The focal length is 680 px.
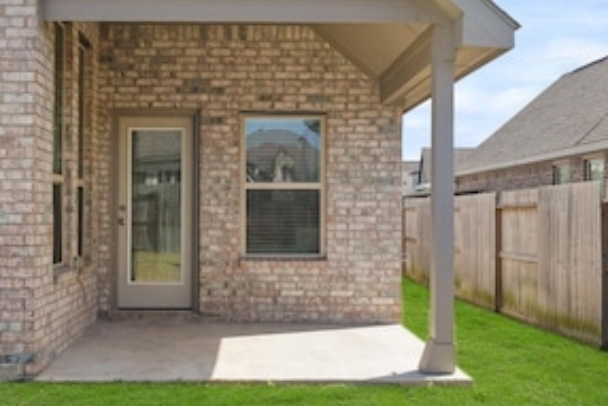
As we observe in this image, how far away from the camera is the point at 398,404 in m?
4.78

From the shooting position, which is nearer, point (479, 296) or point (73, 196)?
point (73, 196)

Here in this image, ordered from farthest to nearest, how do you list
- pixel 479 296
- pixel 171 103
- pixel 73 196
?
pixel 479 296, pixel 171 103, pixel 73 196

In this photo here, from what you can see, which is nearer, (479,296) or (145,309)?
(145,309)

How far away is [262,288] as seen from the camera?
805 centimetres

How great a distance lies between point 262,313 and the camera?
8.04 m

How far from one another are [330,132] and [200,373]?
12.1 ft

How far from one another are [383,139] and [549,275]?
256cm

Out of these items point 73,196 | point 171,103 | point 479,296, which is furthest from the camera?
point 479,296

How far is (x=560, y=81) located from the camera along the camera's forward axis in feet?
71.2

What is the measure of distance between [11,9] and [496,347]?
555cm

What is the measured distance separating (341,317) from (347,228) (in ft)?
3.47

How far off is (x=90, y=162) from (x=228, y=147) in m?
1.61

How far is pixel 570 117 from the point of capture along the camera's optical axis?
17.1 m

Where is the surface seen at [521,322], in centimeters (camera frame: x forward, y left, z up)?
(909, -277, -154)

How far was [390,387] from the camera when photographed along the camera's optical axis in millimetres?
5235

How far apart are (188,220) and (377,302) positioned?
2.45 m

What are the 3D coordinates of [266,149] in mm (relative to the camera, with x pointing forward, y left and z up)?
(8197, 466, 634)

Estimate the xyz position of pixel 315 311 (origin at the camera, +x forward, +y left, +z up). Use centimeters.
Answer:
(810, -12, -128)

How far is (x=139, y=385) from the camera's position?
200 inches

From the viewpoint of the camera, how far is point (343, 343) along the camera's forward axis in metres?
6.83

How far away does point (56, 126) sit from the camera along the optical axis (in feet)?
20.4
